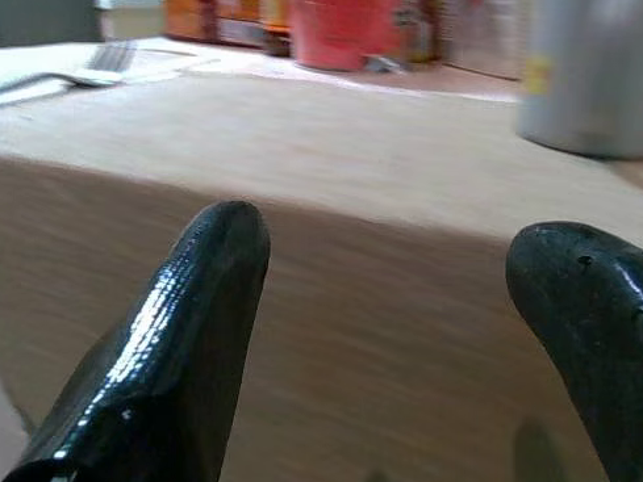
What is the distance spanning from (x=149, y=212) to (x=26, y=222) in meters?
0.062

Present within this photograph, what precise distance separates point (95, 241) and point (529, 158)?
176mm

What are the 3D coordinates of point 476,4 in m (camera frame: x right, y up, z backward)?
(0.142, 0.216, -0.463)

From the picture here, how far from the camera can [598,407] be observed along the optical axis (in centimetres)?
7.5

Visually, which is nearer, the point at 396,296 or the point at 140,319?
the point at 140,319

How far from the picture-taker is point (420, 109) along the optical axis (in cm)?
30.7

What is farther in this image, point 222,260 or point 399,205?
point 399,205

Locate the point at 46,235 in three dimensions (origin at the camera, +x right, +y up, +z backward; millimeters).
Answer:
(-106, 2, -212)

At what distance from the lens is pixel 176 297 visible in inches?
2.72

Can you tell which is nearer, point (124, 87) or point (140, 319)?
point (140, 319)

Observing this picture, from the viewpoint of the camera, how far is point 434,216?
15.5 cm

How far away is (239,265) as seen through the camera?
0.275 feet

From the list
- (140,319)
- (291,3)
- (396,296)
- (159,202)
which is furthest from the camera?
(291,3)

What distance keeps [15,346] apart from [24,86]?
0.158 metres

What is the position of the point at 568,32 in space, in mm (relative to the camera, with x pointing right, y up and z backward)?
(105, 88, -212)

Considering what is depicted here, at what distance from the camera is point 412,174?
192 millimetres

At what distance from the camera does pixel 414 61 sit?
0.510m

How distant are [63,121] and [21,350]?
0.108m

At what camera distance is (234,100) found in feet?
1.035

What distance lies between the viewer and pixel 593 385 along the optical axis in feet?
0.249

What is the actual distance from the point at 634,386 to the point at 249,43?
619mm

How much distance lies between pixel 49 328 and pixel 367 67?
1.057ft

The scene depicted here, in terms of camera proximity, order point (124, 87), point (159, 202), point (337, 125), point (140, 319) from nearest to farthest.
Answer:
point (140, 319) < point (159, 202) < point (337, 125) < point (124, 87)
